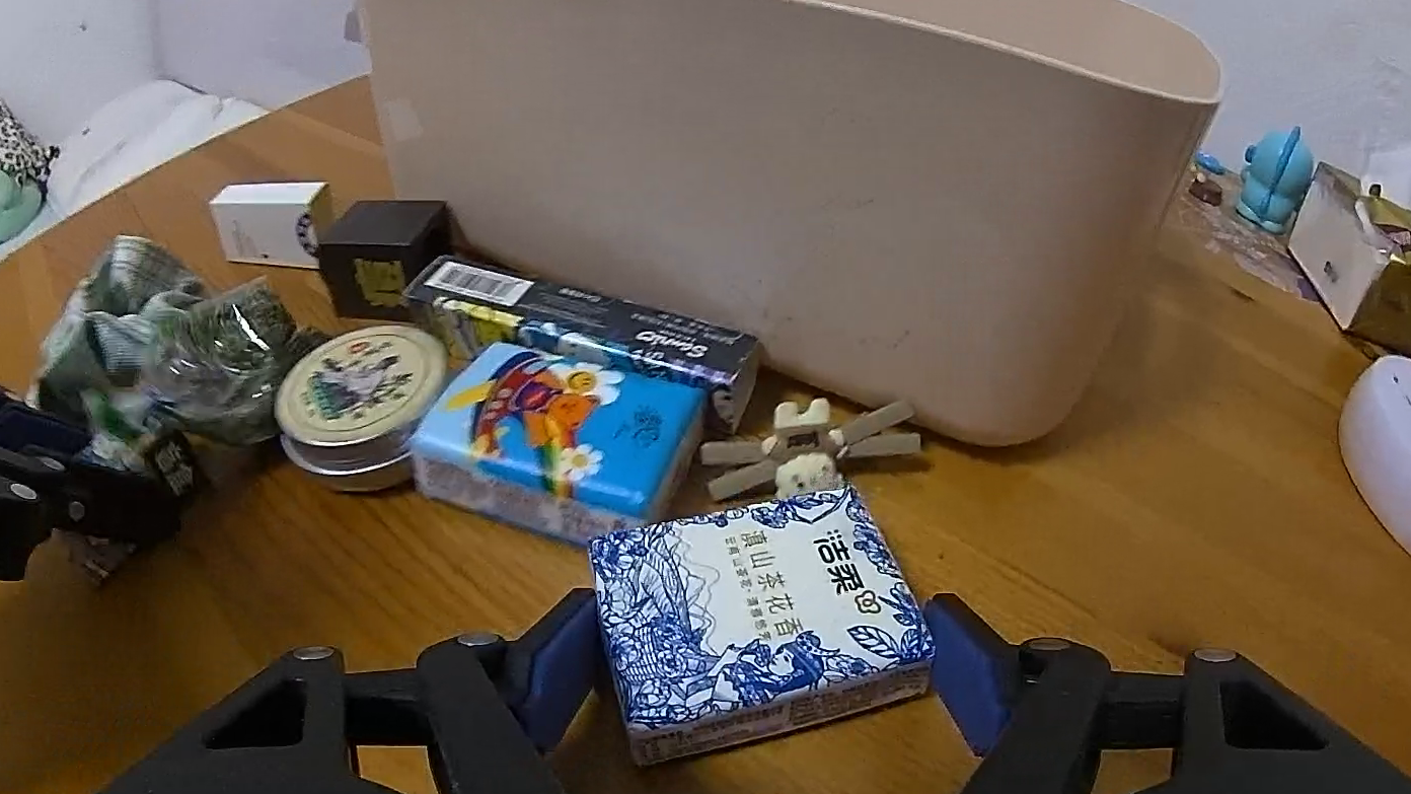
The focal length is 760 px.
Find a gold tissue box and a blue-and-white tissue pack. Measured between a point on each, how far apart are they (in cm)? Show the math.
Gold tissue box: at (1403, 269), depth ≈ 27.9 cm
Blue-and-white tissue pack: at (764, 624), depth ≈ 13.5 cm
Offset across the image ≈ 34.8 cm
Depth offset = 27.9 - 13.5 = 14.4 cm
Straight-line distance = √(offset across the image² + depth offset²) = √(34.8² + 14.4²) = 37.7 cm
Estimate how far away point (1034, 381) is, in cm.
19.3
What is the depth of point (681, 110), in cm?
17.5
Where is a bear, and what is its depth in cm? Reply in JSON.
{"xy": [810, 446], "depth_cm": 19.7}
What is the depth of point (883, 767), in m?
0.147
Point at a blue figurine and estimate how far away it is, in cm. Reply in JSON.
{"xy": [1276, 183], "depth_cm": 37.8}
